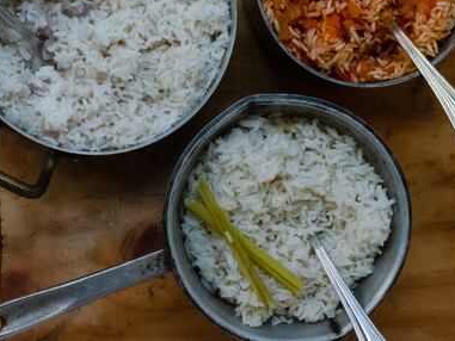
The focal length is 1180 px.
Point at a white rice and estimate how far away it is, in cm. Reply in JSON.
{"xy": [102, 22], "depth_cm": 84.1}
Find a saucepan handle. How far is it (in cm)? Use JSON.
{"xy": [0, 174], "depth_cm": 81.5}
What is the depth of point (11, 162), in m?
0.898
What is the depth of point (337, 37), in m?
0.850
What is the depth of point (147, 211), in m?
0.903
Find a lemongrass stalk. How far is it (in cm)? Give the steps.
Pixel: (234, 245)
Endpoints: (200, 183), (270, 307)
Size in pixels = √((270 - 200)² + (307 - 183)²) = 142 px
Actual size ≈ 10.2 cm
Distance = focal length × actual size / size in pixels = 1180 × 10.2 / 142 = 84.8 cm
